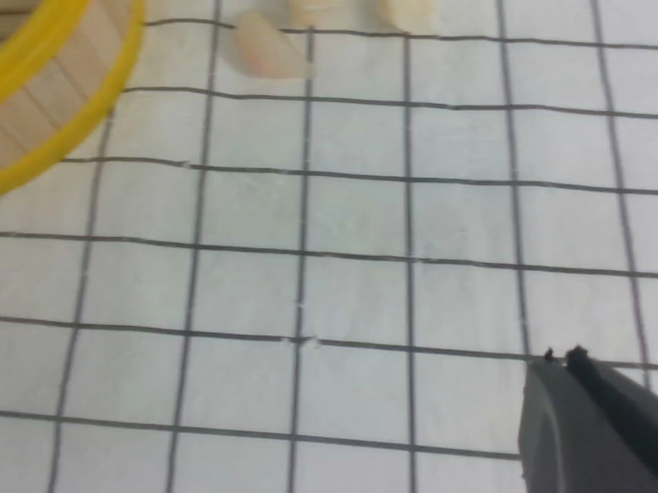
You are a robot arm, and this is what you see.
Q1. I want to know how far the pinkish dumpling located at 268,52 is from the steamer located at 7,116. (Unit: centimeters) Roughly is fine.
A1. 13 centimeters

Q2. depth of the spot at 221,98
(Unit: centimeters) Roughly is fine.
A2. 31 centimeters

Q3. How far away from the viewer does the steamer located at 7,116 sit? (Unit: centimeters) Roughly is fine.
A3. 26 centimeters

